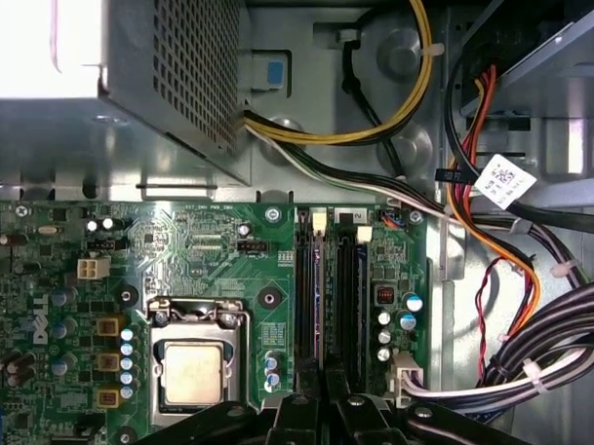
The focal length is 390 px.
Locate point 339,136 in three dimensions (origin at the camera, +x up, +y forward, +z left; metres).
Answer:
(0.038, 0.173, -0.019)

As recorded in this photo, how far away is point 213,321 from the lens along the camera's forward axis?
0.20 meters

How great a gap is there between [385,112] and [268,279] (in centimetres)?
10.8

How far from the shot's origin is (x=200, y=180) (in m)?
0.18

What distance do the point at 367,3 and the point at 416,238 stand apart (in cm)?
12.7

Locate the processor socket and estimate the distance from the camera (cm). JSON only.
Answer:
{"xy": [196, 371], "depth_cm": 19.4}

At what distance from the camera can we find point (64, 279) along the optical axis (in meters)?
0.20

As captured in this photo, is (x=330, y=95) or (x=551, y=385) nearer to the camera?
(x=551, y=385)

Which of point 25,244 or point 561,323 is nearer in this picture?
point 561,323

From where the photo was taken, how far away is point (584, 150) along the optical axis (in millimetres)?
200

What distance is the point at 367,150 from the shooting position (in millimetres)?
205

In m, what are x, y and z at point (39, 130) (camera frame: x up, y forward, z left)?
(0.019, 0.081, 0.055)

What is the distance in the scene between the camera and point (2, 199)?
8.04 inches

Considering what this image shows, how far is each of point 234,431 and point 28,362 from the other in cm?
16.1

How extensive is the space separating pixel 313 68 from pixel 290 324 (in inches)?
5.38

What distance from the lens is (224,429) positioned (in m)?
0.10

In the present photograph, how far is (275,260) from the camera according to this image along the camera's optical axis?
199 mm

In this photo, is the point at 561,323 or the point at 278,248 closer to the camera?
the point at 561,323
